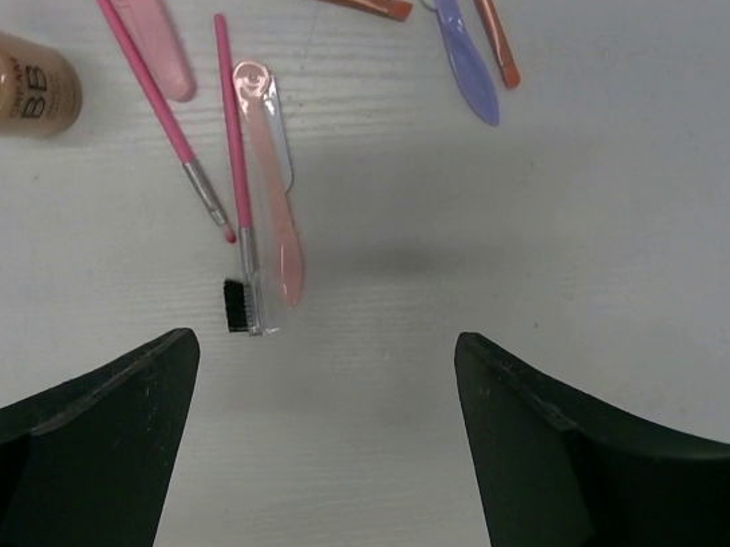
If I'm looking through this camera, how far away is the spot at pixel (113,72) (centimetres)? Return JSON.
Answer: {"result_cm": 20.6}
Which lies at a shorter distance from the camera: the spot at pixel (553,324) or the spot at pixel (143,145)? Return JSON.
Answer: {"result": "spot at pixel (143,145)"}
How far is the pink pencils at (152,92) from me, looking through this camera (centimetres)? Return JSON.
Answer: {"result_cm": 20.7}
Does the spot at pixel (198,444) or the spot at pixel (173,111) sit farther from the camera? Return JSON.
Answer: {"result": "spot at pixel (198,444)"}
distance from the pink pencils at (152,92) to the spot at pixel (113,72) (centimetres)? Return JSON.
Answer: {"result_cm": 1.8}
